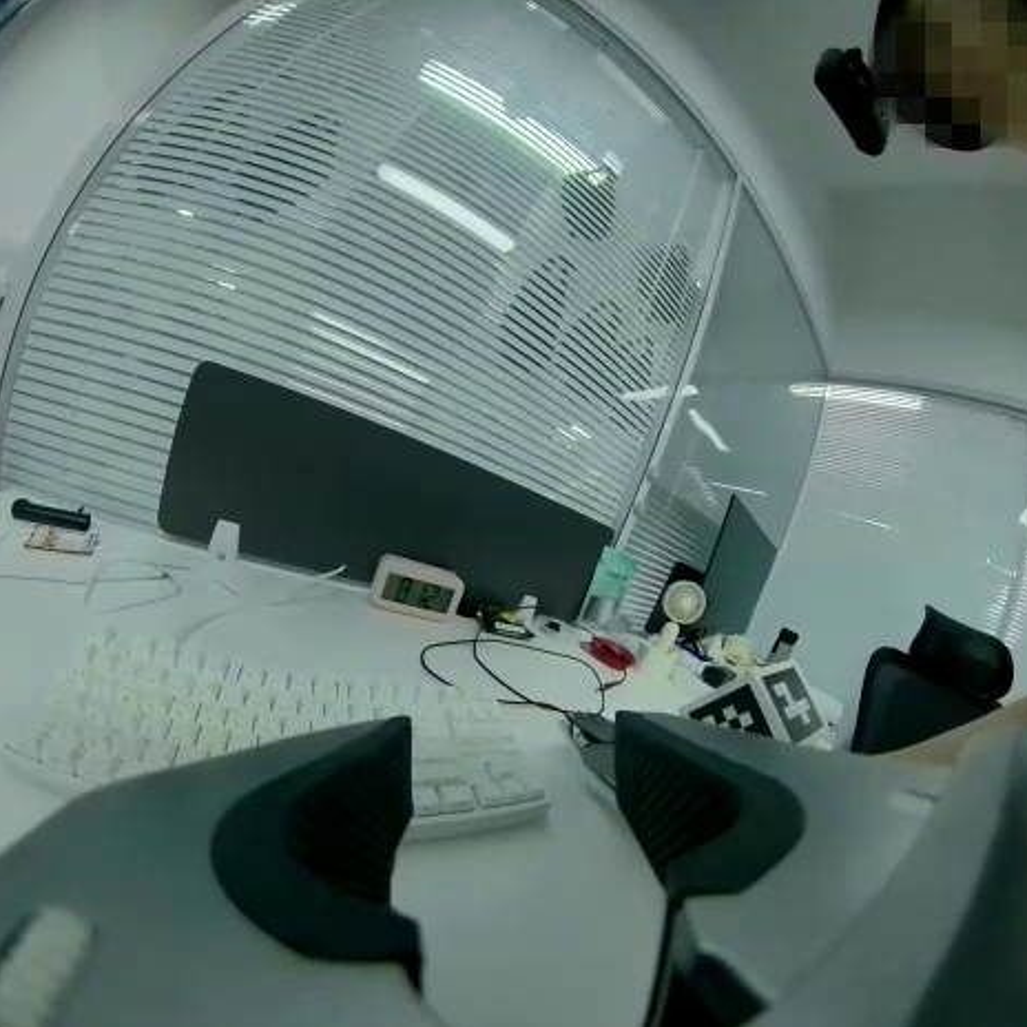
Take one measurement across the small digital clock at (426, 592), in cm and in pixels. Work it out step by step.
Actual size: about 13.4 cm
Edge pixels: (376, 578), (458, 602)
Size in the image = sqrt((458 - 376)^2 + (602 - 578)^2) = 85 px
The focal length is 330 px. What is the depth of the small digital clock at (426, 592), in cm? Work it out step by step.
Distance = focal length * actual size / size in the image = 330 * 13.4 / 85 = 52.0 cm
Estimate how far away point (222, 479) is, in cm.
35.1
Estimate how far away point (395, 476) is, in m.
0.476
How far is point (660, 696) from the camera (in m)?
0.576
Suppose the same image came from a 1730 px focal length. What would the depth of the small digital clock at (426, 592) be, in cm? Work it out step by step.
Distance = focal length * actual size / size in the image = 1730 * 13.4 / 85 = 272.7 cm
